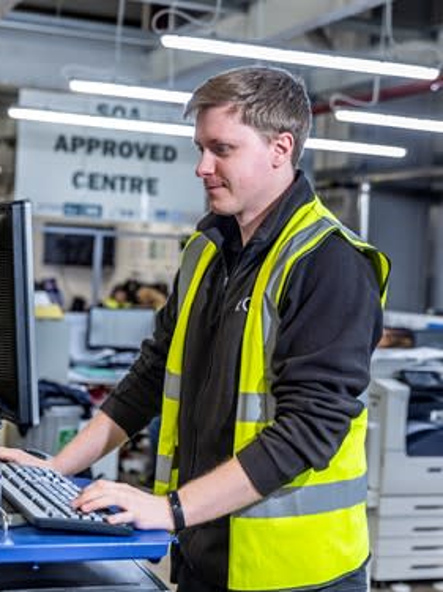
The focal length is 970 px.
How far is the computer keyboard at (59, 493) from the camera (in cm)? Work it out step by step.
Edge pixels: (10, 504), (129, 524)
True size ≈ 16.1 cm
Apparent size = sqrt((129 - 10)^2 + (524 - 504)^2) = 121 px
Distance = focal length * true size / apparent size = 970 * 16.1 / 121 = 129.1 cm
